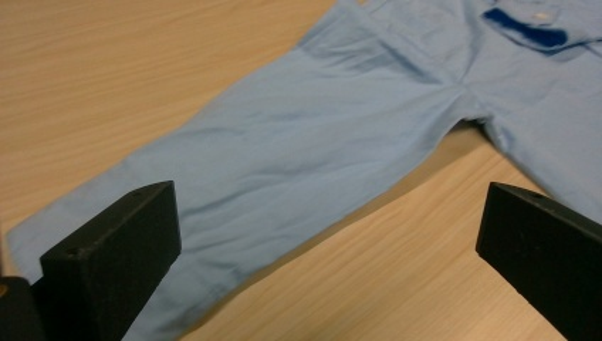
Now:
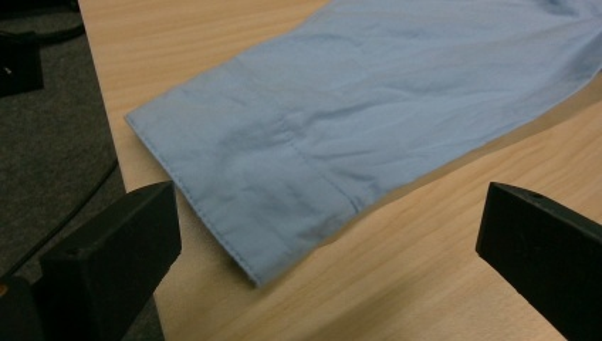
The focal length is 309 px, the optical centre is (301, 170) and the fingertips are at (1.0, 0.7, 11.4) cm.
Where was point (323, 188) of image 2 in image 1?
[185, 281]
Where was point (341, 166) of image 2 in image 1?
[207, 257]
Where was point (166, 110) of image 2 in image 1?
[44, 225]
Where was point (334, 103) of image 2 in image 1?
[206, 197]
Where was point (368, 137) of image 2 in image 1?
[236, 224]
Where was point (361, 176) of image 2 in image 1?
[224, 264]
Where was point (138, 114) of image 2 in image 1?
[17, 232]
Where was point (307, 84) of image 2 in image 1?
[184, 181]
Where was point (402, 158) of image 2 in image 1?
[266, 241]
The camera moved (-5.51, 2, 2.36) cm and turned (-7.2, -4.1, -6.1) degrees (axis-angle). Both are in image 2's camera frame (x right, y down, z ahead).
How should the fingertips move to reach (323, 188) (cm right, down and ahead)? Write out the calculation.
In image 1: (185, 281)
Lens distortion: small
Without the rotation = (185, 281) rotated by (7.2, 4.1, 6.1) degrees = (205, 226)
Shift in x = 205 − 323 = -118 px
Pixels from centre = 205 − 301 = -96 px
Depth = (focal length × move right − pixels from centre × move ahead) ÷ shift = (309 × (-5.51) − (-96) × 2.36) ÷ (-118) = (-1702.59 − (-226.56)) ÷ (-118) = -1476.03 ÷ (-118) = 12.5 cm
Right of the camera = (x − centre x) × depth ÷ focal length = (323 − 301) × 12.5 ÷ 309 = 0.9 cm
Down from the camera = (y − centre y) × depth ÷ focal length = (188 − 170) × 12.5 ÷ 309 = 0.7 cm
Offset = (right, down, depth) − fingertips = (0.9, 0.7, 12.5) − (1.0, 0.7, 11.4) = (-0.1, 0.0, 1.1) cm
Would the fingertips close on that exact spot? maybe
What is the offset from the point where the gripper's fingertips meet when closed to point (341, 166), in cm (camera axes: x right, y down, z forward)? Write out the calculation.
In image 1: (207, 257)
Lens distortion: small
Without the rotation = (207, 257) rotated by (7.2, 4.1, 6.1) degrees = (226, 206)
Shift in x = 226 − 341 = -115 px
Pixels from centre = 226 − 301 = -75 px
Depth = (focal length × move right − pixels from centre × move ahead) ÷ shift = (309 × (-5.51) − (-75) × 2.36) ÷ (-115) = (-1702.59 − (-177)) ÷ (-115) = -1525.59 ÷ (-115) = 13.3 cm
Right of the camera = (x − centre x) × depth ÷ focal length = (341 − 301) × 13.3 ÷ 309 = 1.7 cm
Down from the camera = (y − centre y) × depth ÷ focal length = (166 − 170) × 13.3 ÷ 309 = -0.2 cm
Offset = (right, down, depth) − fingertips = (1.7, -0.2, 13.3) − (1.0, 0.7, 11.4) = (0.7, -0.9, 1.9) cm
Would the fingertips close on that exact spot? no
